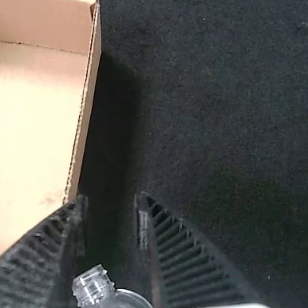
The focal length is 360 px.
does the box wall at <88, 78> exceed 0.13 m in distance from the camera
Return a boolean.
true
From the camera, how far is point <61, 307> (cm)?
9.7 cm
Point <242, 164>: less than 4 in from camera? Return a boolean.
false
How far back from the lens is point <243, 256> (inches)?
7.8 in
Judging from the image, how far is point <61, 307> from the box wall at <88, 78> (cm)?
10.7 cm
